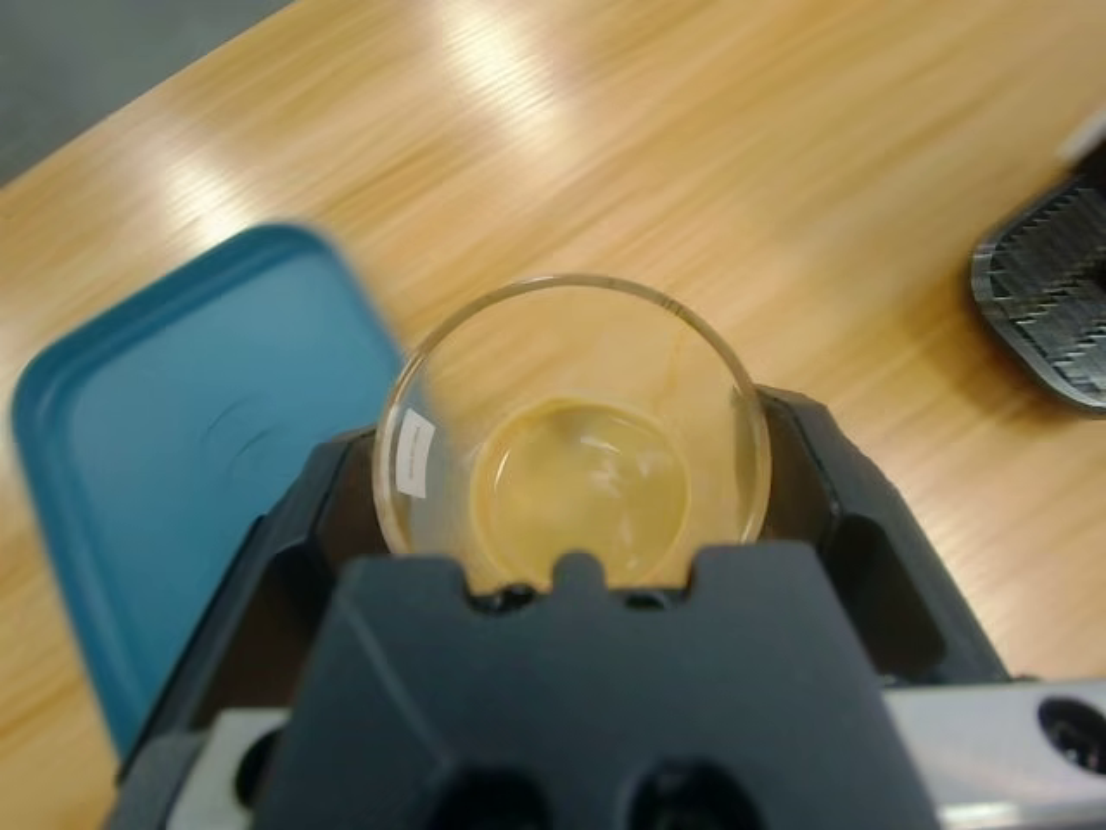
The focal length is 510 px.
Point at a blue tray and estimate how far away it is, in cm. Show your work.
Pixel: (165, 469)
Opposite edges: (61, 585), (315, 236)
Apparent size = √((315 - 61)² + (585 - 236)²) = 432 px
Actual size ≈ 18.6 cm
Distance from the camera = focal length × actual size / apparent size = 510 × 18.6 / 432 = 22.0 cm
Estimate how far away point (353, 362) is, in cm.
22.6
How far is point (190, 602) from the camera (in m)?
0.210
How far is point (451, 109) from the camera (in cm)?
25.0
